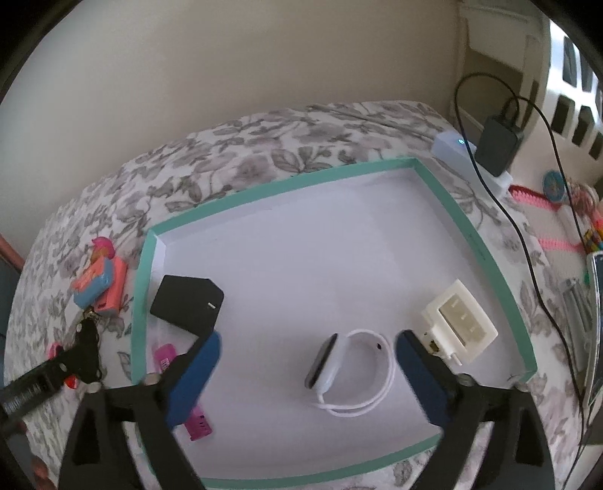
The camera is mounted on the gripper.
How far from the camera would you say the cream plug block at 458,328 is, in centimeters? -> It's about 12.2 centimeters away.
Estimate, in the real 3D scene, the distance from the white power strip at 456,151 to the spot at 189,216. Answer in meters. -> Estimated: 0.315 meters.
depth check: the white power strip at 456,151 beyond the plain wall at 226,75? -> No
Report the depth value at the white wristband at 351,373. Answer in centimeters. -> Roughly 14.3 centimeters.
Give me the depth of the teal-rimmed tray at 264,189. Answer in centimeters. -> Approximately 20.6 centimeters.
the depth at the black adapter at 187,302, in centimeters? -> 15.2 centimeters or so.
